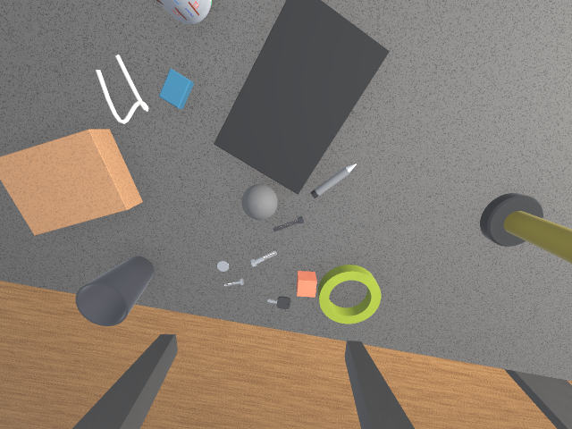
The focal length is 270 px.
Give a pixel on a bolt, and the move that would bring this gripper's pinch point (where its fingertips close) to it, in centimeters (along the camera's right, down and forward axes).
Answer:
(290, 223), offset (1.9, -4.6, 32.6)

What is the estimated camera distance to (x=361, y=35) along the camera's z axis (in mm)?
332

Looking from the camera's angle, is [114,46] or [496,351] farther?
[496,351]

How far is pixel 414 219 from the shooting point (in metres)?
0.457

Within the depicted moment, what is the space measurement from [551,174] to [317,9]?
44.8 cm

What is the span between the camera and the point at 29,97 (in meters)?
0.402

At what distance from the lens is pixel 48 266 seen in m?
0.492

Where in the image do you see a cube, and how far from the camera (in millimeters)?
(306, 283), 461 millimeters

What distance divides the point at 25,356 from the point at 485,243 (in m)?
2.405

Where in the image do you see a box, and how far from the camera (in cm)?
[299, 92], 35.3 cm

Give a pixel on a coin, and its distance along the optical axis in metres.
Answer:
[222,265], 0.486 metres

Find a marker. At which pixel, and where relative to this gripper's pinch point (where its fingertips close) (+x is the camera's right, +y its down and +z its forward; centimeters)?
(332, 180), offset (8.5, -11.6, 29.8)

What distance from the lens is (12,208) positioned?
1.501 feet

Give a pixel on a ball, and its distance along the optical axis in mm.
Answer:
(259, 202), 392 mm

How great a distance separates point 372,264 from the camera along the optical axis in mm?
484

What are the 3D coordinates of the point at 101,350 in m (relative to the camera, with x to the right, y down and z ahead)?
(-1.116, 0.824, 1.606)

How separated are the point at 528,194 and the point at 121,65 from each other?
668mm

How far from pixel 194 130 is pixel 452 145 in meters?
0.406

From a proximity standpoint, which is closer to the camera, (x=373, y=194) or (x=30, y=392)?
(x=373, y=194)

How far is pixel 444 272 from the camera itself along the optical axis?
1.602ft

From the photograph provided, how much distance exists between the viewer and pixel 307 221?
0.460 meters

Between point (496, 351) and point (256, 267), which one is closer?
point (256, 267)

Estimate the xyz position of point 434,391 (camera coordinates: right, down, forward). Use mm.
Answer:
(944, 1126, 1686)
